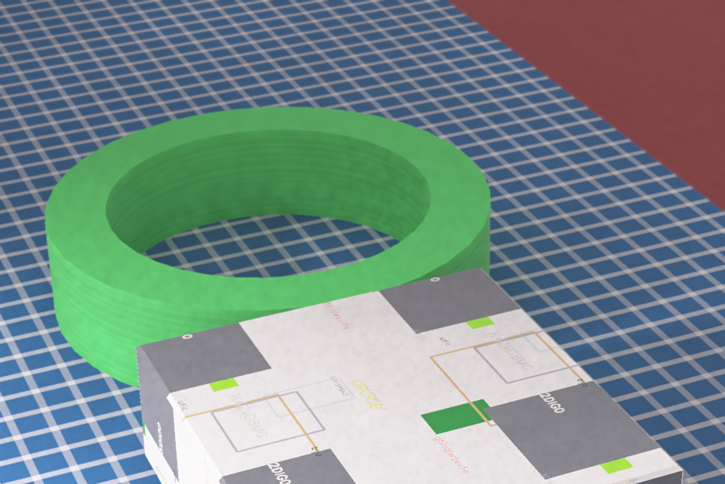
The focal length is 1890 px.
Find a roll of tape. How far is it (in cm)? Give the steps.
Location: (245, 181)
Endpoints: (52, 287), (465, 154)
Size in pixels = √((465 - 52)² + (287 - 154)²) = 434 px
Physical size ≈ 10.5 cm
Distance = focal length × physical size / size in pixels = 1890 × 10.5 / 434 = 45.7 cm
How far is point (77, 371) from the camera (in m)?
0.422
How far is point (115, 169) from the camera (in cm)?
45.7
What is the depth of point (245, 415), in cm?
35.5
